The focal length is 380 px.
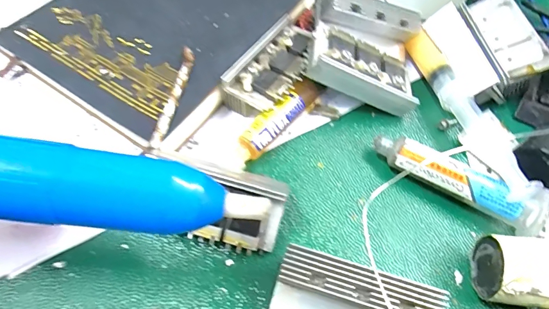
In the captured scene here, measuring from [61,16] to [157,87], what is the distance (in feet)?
0.296

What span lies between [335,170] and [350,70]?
56 mm

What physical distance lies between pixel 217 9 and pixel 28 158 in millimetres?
173

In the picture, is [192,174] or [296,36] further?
[296,36]

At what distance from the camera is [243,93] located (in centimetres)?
21.4

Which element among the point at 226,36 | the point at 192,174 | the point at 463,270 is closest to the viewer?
the point at 192,174

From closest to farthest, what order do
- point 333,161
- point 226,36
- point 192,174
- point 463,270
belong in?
1. point 192,174
2. point 463,270
3. point 333,161
4. point 226,36

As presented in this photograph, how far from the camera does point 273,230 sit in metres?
0.183

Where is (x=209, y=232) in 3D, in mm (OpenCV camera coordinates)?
(-31, 37, 180)

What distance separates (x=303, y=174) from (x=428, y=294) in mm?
87

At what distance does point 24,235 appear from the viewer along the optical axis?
18.3 cm

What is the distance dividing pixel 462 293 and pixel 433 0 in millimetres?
195

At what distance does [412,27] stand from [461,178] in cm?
10.5

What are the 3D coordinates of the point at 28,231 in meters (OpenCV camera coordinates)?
(-0.120, 0.038, 0.184)

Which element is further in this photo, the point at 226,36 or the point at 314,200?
the point at 226,36

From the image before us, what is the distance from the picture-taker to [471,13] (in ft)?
0.869

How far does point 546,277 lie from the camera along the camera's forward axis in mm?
163

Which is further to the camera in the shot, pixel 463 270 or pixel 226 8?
pixel 226 8

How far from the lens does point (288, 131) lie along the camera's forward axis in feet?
0.737

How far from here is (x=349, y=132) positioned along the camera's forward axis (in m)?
0.230

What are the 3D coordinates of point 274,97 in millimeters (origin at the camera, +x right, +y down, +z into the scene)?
(0, -32, 209)

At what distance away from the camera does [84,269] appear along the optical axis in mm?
179

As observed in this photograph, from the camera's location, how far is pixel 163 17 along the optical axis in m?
0.247
